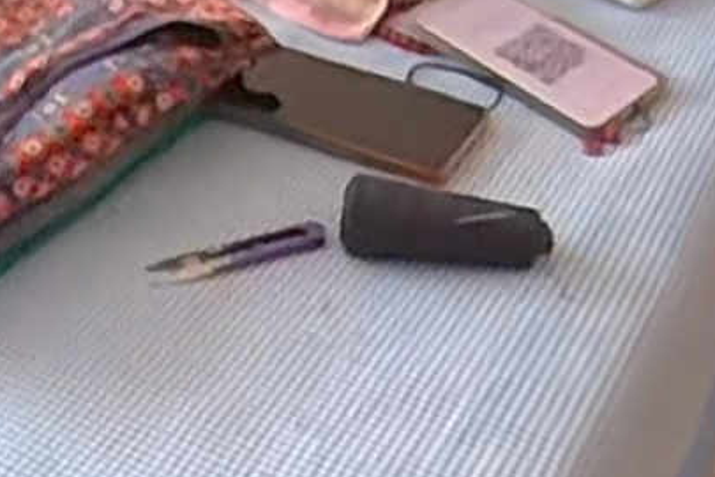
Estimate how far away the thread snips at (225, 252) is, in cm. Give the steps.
Endpoints: (152, 276), (326, 230)
True span ~ 10.1 cm
Span in pixels = sqrt((326 - 152)**2 + (276 - 230)**2) = 180 px
Focal length ~ 1240 px
Depth = focal length * true span / span in pixels = 1240 * 10.1 / 180 = 69.6 cm
